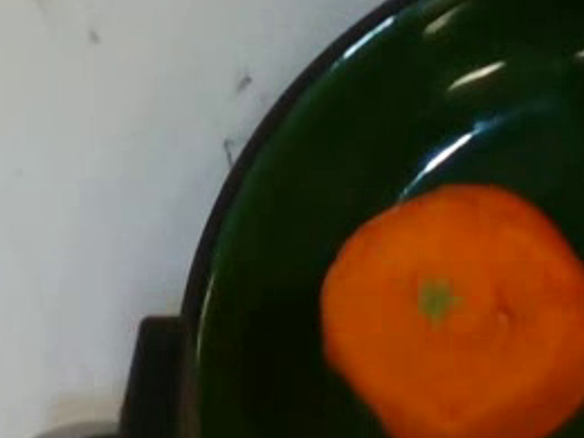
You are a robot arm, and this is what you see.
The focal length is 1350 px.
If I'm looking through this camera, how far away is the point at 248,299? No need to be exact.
0.33 meters
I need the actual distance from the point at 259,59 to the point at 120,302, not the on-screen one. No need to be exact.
0.08 meters
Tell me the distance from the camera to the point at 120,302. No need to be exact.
0.36 meters
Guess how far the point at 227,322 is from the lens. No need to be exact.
0.33 meters
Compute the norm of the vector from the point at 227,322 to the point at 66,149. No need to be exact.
0.08 meters
